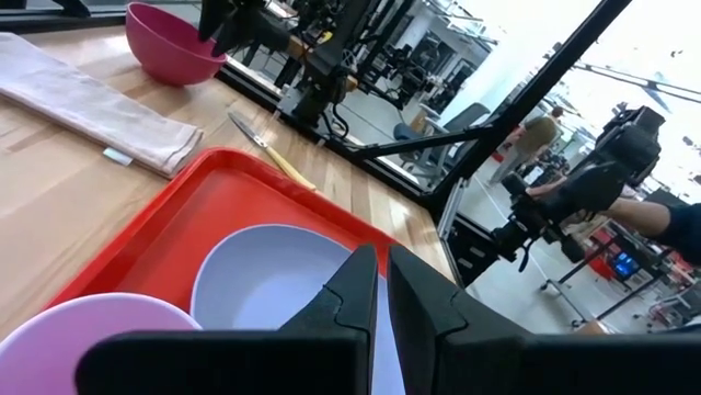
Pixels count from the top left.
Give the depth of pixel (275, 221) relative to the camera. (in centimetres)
About 45.6 cm

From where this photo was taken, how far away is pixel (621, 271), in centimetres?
About 365.2 cm

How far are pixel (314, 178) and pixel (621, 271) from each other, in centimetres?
About 424.0 cm

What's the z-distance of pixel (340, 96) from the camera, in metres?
About 0.730 m

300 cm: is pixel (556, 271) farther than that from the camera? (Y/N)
Y

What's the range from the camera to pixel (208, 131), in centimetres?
About 53.0 cm

